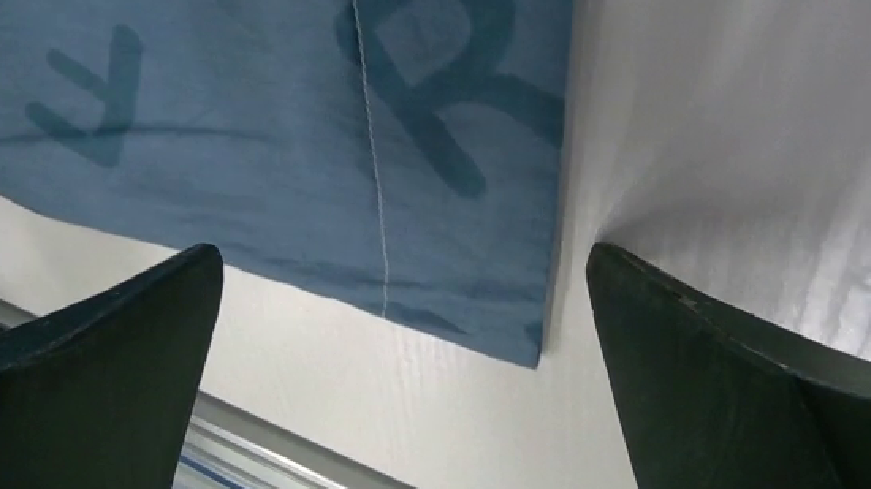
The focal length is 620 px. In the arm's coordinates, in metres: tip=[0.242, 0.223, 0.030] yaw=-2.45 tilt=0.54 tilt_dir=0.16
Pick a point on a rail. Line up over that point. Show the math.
Rail: at (308, 480)
Where the gripper would land: (437, 211)
Gap right in the picture ≈ -0.072 m
Gap up in the picture ≈ -0.213 m
Picture right, in the arm's axes = (cos(yaw), sin(yaw)) = (cos(-2.45), sin(-2.45)) = (-0.770, -0.638)
Picture up, in the arm's axes = (-sin(yaw), cos(yaw)) = (0.638, -0.770)
Move = gap right × picture right + gap up × picture up = -0.072 × (-0.770, -0.638) + (-0.213) × (0.638, -0.770) = (-0.080, 0.210) m
New position = tip + move = (0.242, 0.223) + (-0.080, 0.210) = (0.162, 0.433) m
Length of the move = √((-0.080)² + 0.210²) = 0.225 m
Lined up before moving (within 0.02 m)? 0.225 ≥ 0.02, so no
